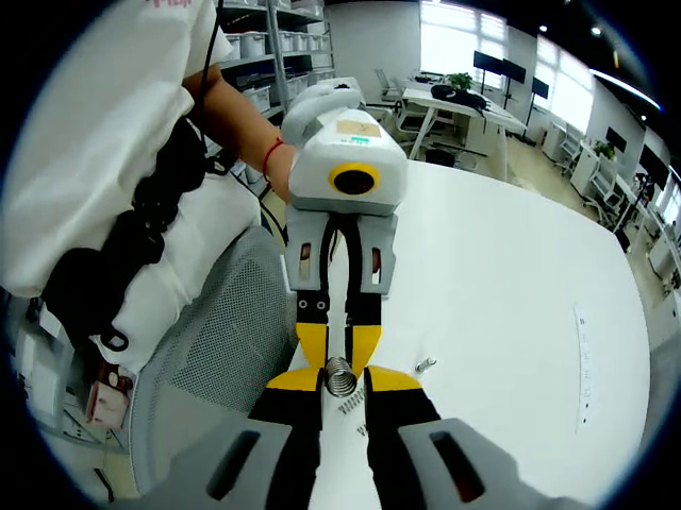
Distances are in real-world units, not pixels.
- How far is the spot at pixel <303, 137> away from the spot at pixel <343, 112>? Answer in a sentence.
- The Euclidean distance from the spot at pixel <303, 137> to the spot at pixel <343, 112> measures 3.0 centimeters.
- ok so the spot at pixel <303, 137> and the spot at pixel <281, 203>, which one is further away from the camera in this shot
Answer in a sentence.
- Of the spot at pixel <303, 137> and the spot at pixel <281, 203>, the more remote from the camera is the spot at pixel <281, 203>.
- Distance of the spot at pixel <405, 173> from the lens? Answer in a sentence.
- The camera's distance to the spot at pixel <405, 173> comes out to 12.1 centimeters.
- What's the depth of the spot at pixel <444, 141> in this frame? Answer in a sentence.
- The spot at pixel <444, 141> appears at a camera distance of 243.5 centimeters.
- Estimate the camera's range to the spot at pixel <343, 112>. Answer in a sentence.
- The camera depth at the spot at pixel <343, 112> is 11.8 centimeters.
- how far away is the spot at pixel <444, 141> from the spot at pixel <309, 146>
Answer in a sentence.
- The actual distance between the spot at pixel <309, 146> and the spot at pixel <444, 141> is close to 309.6 centimeters.
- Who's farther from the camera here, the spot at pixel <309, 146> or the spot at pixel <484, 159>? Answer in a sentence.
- When the spot at pixel <309, 146> and the spot at pixel <484, 159> are compared by camera distance, the farther is the spot at pixel <484, 159>.
